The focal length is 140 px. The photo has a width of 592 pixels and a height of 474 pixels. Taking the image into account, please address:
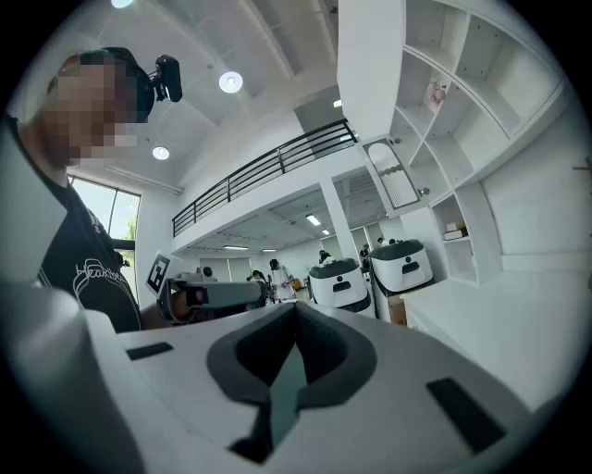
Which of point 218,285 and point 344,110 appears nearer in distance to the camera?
point 218,285

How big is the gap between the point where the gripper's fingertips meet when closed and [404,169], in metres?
1.137

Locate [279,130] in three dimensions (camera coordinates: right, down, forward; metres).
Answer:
(-0.406, -2.659, 3.041)

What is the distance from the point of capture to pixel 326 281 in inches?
48.93

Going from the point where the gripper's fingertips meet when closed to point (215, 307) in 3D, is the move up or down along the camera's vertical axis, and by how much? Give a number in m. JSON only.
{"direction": "down", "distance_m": 0.033}

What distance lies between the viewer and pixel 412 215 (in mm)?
1352

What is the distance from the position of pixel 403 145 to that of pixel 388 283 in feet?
3.750

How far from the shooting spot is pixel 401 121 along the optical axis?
69.9 cm

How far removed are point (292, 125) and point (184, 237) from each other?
174.88 inches

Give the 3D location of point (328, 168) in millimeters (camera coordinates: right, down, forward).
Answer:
(553, -1104, 2175)

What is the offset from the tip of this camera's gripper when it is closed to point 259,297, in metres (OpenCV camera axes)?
(-0.037, 0.024, 0.052)

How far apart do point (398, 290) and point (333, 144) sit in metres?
2.646

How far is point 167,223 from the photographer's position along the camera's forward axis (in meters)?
4.026

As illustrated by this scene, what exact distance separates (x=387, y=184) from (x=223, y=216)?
3.195 m

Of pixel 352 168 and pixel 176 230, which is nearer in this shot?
pixel 352 168

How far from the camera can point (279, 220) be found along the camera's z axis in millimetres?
4015

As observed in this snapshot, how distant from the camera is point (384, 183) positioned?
83.1 cm

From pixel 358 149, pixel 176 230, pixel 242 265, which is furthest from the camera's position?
pixel 242 265

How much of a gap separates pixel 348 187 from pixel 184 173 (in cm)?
561.3

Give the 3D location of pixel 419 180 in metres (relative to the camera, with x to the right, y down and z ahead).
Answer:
(0.843, -0.367, 0.731)

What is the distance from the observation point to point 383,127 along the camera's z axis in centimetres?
116.8

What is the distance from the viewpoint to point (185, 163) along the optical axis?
4.131 meters

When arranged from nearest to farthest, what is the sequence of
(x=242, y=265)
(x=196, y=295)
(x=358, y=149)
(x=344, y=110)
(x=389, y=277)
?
(x=196, y=295) → (x=358, y=149) → (x=389, y=277) → (x=344, y=110) → (x=242, y=265)

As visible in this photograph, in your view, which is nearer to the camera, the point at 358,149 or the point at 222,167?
the point at 358,149

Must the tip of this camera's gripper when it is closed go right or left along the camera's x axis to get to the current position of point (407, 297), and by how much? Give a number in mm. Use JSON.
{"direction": "right", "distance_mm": 703}

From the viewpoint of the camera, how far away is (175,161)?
12.598 feet

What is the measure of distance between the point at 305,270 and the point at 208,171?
5386mm
